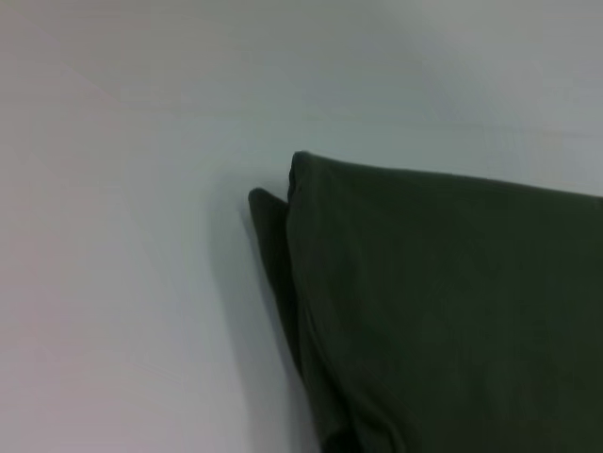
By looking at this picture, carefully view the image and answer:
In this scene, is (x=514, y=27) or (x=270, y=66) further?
(x=514, y=27)

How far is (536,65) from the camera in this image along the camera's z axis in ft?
2.095

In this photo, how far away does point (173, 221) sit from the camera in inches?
11.82

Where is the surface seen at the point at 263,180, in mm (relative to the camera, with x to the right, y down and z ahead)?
(-19, -29, 346)

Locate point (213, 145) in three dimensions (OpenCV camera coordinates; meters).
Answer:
(-0.051, -0.052, 0.355)

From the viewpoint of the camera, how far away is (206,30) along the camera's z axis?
0.460 metres

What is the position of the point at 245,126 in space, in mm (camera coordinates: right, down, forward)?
(-33, -68, 380)

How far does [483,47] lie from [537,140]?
0.170 m

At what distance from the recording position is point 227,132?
1.213 feet

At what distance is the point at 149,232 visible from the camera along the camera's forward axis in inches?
11.42

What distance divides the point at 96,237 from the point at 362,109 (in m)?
0.245

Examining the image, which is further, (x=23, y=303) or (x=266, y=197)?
(x=266, y=197)

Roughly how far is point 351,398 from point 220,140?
184 mm

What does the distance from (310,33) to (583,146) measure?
0.875ft

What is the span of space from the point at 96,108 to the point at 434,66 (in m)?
0.335

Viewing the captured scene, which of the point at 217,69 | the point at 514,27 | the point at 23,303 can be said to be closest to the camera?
the point at 23,303

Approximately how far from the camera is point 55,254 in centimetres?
26.2

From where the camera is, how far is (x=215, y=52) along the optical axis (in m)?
0.439

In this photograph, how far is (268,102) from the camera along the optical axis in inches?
16.17

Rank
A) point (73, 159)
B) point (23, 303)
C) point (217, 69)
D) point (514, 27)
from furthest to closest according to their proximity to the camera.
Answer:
1. point (514, 27)
2. point (217, 69)
3. point (73, 159)
4. point (23, 303)

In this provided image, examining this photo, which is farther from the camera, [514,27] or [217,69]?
[514,27]

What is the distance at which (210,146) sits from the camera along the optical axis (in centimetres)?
35.4

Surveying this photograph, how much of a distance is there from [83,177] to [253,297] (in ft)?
0.364
